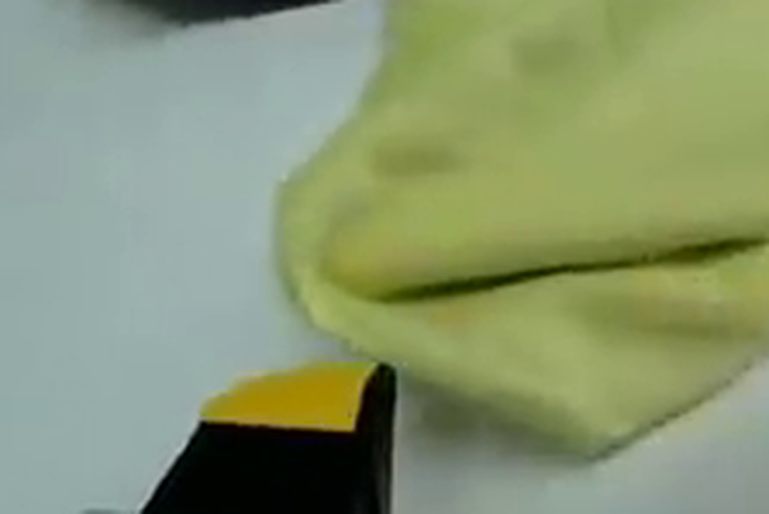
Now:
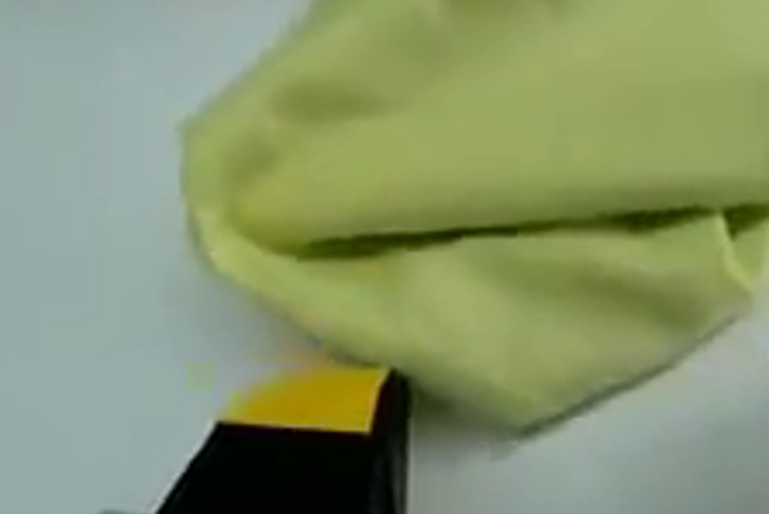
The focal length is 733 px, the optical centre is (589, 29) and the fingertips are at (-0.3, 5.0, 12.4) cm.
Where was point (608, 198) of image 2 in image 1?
[665, 232]
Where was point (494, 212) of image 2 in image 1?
[565, 251]
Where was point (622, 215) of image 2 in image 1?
[678, 248]
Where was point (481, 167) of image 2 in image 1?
[553, 210]
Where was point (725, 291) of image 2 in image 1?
out of view
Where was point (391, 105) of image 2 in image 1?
[473, 158]
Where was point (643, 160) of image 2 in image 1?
[698, 196]
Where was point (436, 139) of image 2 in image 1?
[514, 188]
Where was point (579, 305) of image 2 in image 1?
[643, 335]
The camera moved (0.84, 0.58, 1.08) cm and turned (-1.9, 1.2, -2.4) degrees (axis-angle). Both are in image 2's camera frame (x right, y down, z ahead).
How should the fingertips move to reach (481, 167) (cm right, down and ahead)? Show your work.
In image 1: (553, 210)
Lens distortion: small
With the camera's turn undone = (553, 210) rotated by (1.9, -1.2, 2.4) degrees = (531, 183)
Disparity in x = 531 − 481 = 50 px
Pixels from centre = 531 − 589 = -58 px
Depth = (focal length × move right − pixels from centre × move ahead) / disparity = (733 × 0.84 − (-58) × 1.08) / 50 = (615.72 − (-62.64)) / 50 = 678.36 / 50 = 13.6 cm
Right of the camera = (x − centre x) × depth / focal length = (481 − 589) × 13.6 / 733 = -2.0 cm
Down from the camera = (y − centre y) × depth / focal length = (167 − 29) × 13.6 / 733 = 2.6 cm
Offset = (right, down, depth) − fingertips = (-2.0, 2.6, 13.6) − (-0.3, 5.0, 12.4) = (-1.7, -2.4, 1.2) cm
Is that point where the fingertips would close? no
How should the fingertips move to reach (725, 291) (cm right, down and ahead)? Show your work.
In image 1: out of view, so can't triangulate
Estimated depth ≈ 13.5 cm
Right of the camera ≈ 2.7 cm
Down from the camera ≈ 5.1 cm
Offset = (right, down, depth) − fingertips = (2.7, 5.1, 13.5) − (-0.3, 5.0, 12.4) = (3.0, 0.1, 1.1) cm
Is that point where the fingertips would close? maybe
